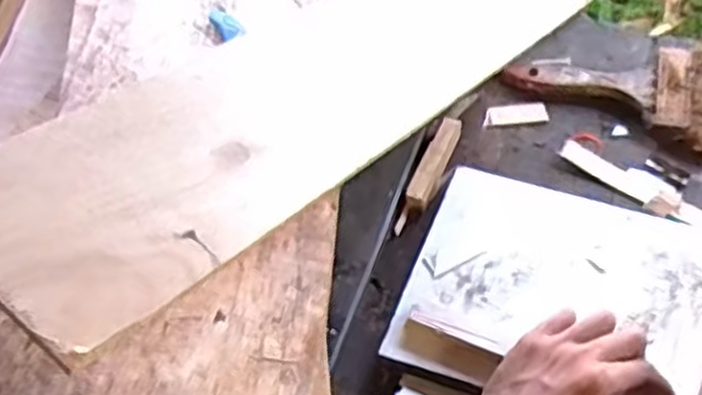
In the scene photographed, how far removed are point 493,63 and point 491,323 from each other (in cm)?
24.0

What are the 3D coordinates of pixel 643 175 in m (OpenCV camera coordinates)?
(0.260, -0.021, 0.641)

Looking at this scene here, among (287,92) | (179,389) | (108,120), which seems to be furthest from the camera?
(287,92)

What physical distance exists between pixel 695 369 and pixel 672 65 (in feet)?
1.04

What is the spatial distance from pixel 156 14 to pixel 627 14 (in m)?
1.76

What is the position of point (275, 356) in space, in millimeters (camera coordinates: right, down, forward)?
(-43, 94, 450)

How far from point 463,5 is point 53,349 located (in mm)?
451

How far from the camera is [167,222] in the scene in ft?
1.51

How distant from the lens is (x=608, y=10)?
2.10m

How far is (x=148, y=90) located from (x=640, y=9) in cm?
195.7

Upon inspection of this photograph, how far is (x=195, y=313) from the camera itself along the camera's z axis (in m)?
0.47

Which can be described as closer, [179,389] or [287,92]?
[179,389]

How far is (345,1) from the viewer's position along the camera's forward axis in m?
0.66

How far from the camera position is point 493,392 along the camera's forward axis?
0.49 meters

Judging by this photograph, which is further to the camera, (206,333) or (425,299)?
(425,299)

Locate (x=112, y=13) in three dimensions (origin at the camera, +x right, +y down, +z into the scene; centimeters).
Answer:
(-18.6, -14.5, 65.1)

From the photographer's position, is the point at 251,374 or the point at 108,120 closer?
the point at 251,374

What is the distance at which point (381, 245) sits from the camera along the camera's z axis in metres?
0.61

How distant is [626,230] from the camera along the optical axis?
579mm

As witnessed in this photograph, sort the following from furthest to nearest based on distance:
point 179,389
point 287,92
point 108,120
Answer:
point 287,92, point 108,120, point 179,389

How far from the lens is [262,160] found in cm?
51.0

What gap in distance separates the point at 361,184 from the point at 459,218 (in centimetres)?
8.8

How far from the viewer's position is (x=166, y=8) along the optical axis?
654 millimetres
